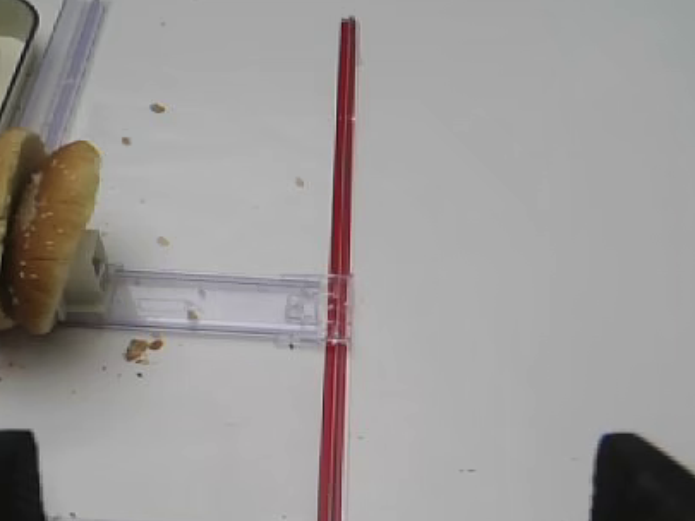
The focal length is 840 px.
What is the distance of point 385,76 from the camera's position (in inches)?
20.51

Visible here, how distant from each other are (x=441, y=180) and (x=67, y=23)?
262 mm

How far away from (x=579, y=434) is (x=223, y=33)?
32.9cm

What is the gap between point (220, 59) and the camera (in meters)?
0.522

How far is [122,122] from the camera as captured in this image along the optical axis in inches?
18.99

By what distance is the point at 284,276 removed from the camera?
0.422 m

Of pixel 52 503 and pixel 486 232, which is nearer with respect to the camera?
pixel 52 503

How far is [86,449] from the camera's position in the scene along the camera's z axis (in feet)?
1.178

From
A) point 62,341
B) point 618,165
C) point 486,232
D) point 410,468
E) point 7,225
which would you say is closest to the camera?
point 7,225

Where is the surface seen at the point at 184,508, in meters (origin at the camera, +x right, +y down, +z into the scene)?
(-0.068, 0.103, 0.346)

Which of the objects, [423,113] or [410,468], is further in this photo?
[423,113]

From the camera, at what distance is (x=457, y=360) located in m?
0.399

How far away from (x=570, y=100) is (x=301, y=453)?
0.285m

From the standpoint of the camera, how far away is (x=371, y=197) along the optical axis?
45.9cm

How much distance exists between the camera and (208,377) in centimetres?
38.4

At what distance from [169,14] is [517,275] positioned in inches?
11.28

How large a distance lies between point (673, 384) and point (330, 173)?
0.205 meters

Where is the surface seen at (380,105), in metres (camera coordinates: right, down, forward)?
(0.019, -0.093, 0.504)

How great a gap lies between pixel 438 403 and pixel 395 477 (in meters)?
0.042

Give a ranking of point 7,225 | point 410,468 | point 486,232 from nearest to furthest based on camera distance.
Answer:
1. point 7,225
2. point 410,468
3. point 486,232

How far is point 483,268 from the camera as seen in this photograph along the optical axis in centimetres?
43.4

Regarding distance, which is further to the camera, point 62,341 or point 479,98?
point 479,98

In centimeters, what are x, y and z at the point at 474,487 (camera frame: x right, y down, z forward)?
(5.4, 9.7, 36.1)
